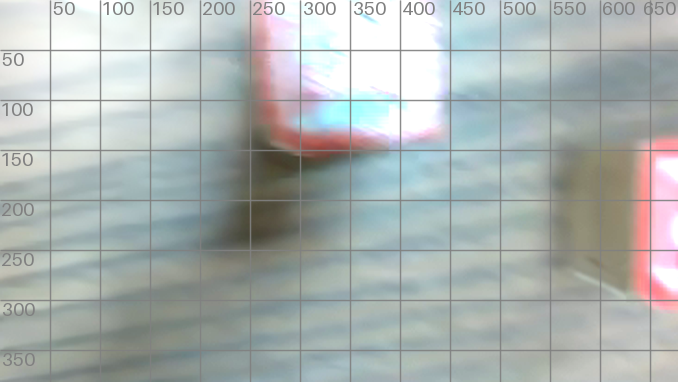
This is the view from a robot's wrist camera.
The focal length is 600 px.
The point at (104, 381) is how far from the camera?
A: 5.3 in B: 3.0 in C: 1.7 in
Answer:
A: 5.3 in
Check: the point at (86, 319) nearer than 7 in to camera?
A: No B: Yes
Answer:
B: Yes
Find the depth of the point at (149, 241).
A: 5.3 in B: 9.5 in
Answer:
A: 5.3 in
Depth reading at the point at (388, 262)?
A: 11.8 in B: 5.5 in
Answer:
B: 5.5 in
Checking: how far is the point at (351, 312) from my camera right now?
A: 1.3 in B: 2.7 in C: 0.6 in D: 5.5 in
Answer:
D: 5.5 in
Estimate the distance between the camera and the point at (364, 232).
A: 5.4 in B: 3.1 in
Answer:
A: 5.4 in
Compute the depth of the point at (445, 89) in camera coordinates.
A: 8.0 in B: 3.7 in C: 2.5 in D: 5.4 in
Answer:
D: 5.4 in
